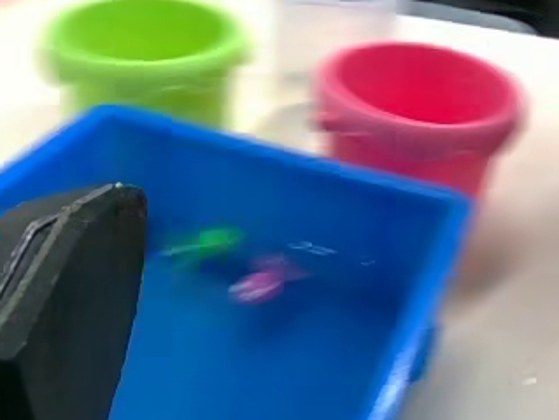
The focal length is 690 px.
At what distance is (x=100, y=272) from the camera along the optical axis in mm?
79

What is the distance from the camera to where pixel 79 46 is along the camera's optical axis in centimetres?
42.6

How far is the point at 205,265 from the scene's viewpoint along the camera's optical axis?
1.189ft

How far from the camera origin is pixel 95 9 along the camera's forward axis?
1.436ft

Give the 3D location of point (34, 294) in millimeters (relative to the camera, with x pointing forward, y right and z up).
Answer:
(65, -22, -8)

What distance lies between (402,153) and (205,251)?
0.112 m

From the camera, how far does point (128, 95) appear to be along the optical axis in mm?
375

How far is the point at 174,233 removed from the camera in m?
0.365

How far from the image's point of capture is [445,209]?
0.300 m

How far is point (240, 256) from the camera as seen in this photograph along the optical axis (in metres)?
0.354

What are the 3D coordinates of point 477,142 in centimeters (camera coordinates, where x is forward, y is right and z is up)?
(33.4, 9.7, 3.3)

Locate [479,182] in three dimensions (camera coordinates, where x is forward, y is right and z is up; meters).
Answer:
(0.352, 0.103, 0.014)

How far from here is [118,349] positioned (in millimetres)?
86
